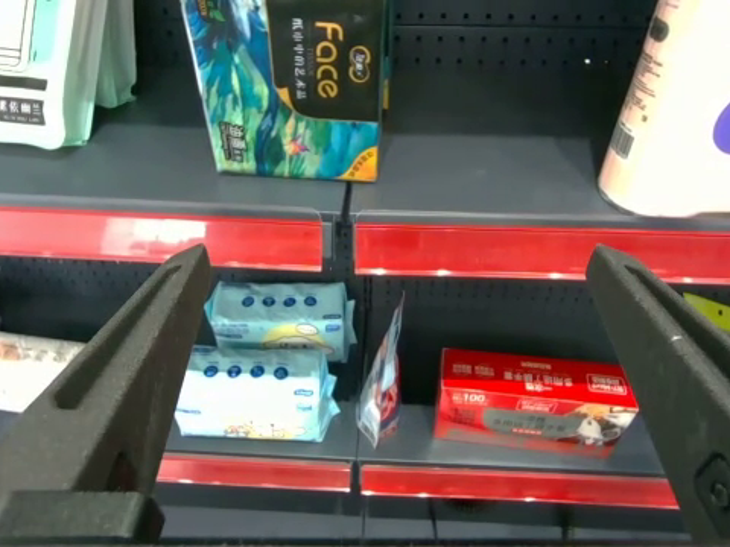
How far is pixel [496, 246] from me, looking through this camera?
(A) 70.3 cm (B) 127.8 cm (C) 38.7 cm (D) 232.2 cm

C

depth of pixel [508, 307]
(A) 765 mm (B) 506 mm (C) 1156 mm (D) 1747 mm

A

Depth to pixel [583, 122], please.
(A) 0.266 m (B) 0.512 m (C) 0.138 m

B

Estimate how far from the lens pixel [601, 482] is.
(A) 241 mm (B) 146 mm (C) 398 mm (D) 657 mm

D

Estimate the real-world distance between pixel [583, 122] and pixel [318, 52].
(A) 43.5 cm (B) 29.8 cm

B

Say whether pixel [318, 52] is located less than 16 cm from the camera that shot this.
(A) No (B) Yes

A

